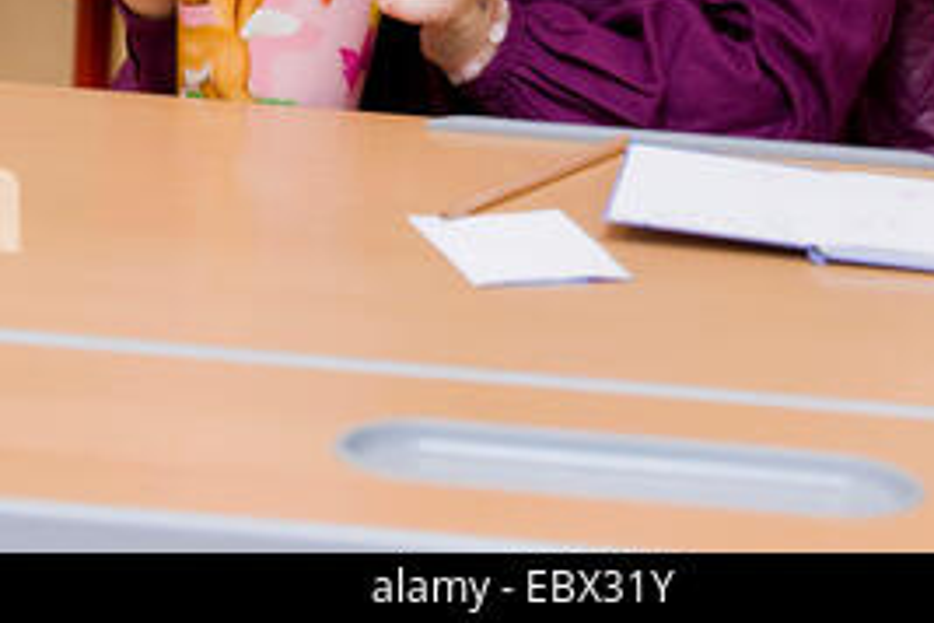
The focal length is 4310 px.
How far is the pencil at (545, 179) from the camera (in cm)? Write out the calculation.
Edges: (443, 216), (624, 142)
Real size parallel to the image plane ≈ 9.8 cm
Size in the image = √((624 - 443)² + (216 - 142)²) = 196 px
Distance = focal length · real size / size in the image = 4310 · 9.8 / 196 = 215.5 cm
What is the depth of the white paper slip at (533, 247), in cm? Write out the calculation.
Edges: (411, 218), (628, 279)
Real size parallel to the image plane ≈ 10.8 cm
Size in the image = √((628 - 411)² + (279 - 218)²) = 225 px
Distance = focal length · real size / size in the image = 4310 · 10.8 / 225 = 206.9 cm
